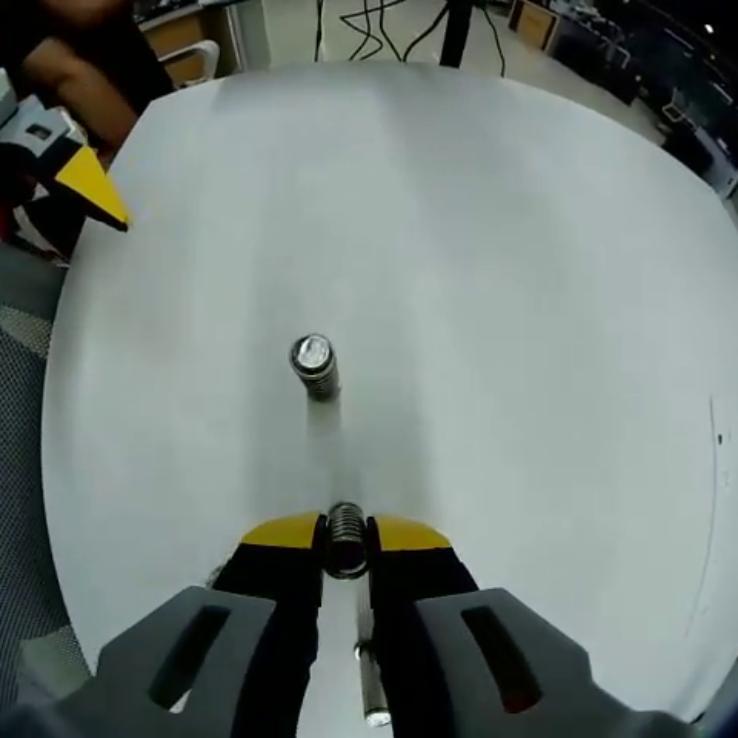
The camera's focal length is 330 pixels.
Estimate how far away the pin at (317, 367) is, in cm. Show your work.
Real size ≈ 1.4 cm
Edges: (299, 377), (336, 358)
Size in the image = √((336 − 299)² + (377 − 358)²) = 42 px
Distance = focal length × real size / size in the image = 330 × 1.4 / 42 = 11.0 cm
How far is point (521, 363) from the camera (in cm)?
16.5
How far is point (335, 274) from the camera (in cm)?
17.9
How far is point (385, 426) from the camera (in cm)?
15.8
